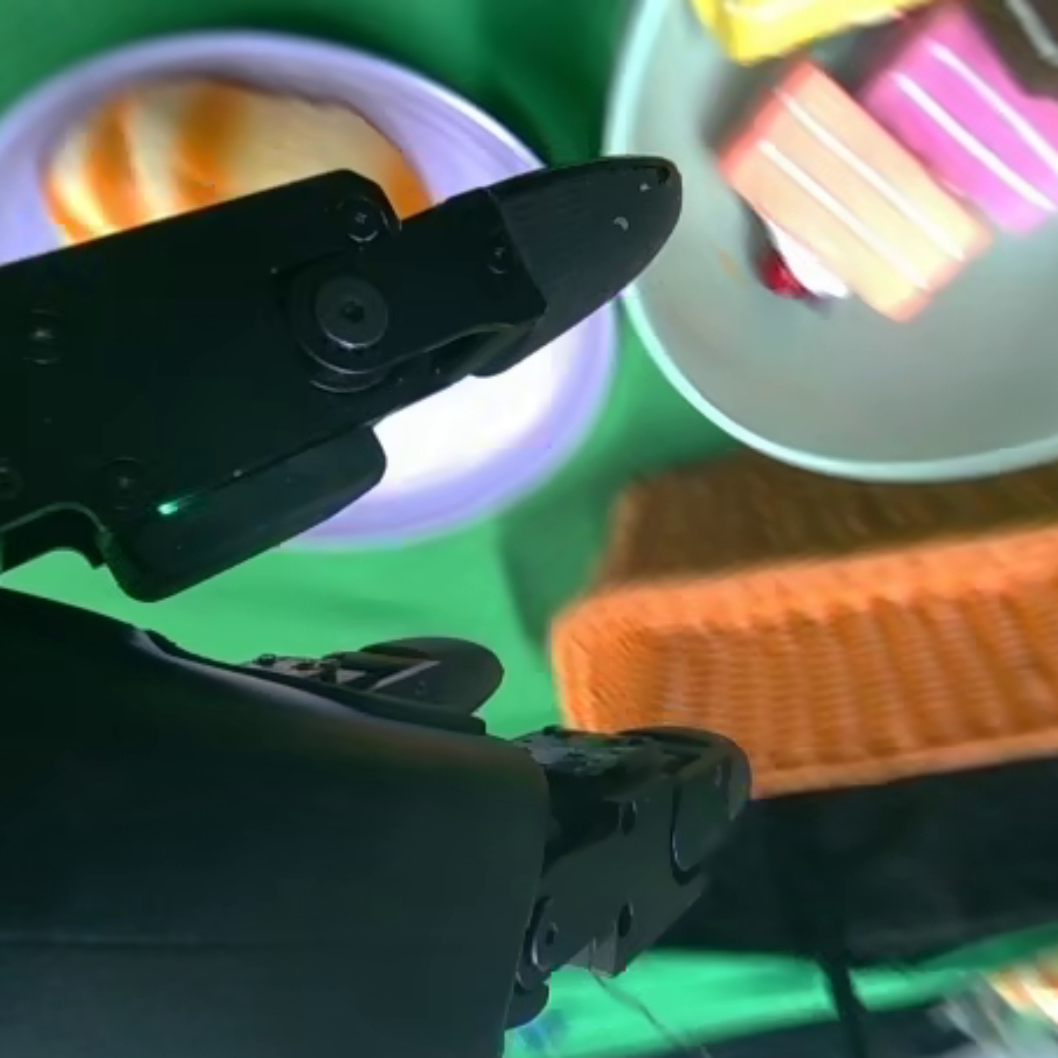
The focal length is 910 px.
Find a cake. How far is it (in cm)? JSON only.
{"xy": [813, 162], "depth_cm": 23.6}
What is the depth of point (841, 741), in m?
0.466
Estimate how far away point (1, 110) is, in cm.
24.3
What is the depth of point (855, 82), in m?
0.237
